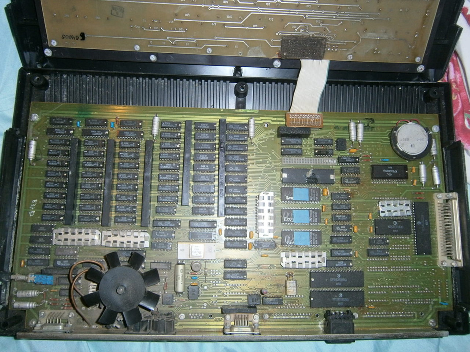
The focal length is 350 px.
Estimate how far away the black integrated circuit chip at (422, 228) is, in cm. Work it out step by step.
Edge pixels: (421, 201), (424, 255)
Real size ≈ 5.1 cm
Size in the image = √((424 − 421)² + (255 − 201)²) = 54 px
Distance from the camera = focal length × real size / size in the image = 350 × 5.1 / 54 = 33.1 cm
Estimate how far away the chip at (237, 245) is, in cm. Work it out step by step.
Edge pixels: (224, 244), (247, 244)
Real size ≈ 2.1 cm
Size in the image = 247 − 224 = 23 px
Distance from the camera = focal length × real size / size in the image = 350 × 2.1 / 23 = 32.0 cm
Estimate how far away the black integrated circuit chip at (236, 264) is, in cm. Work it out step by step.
Edge pixels: (223, 264), (246, 264)
Real size ≈ 2.1 cm
Size in the image = 246 − 223 = 23 px
Distance from the camera = focal length × real size / size in the image = 350 × 2.1 / 23 = 32.0 cm
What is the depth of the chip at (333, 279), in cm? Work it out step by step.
Edge pixels: (309, 280), (363, 279)
Real size ≈ 5.0 cm
Size in the image = √((363 − 309)² + (280 − 279)²) = 54 px
Distance from the camera = focal length × real size / size in the image = 350 × 5.0 / 54 = 32.4 cm
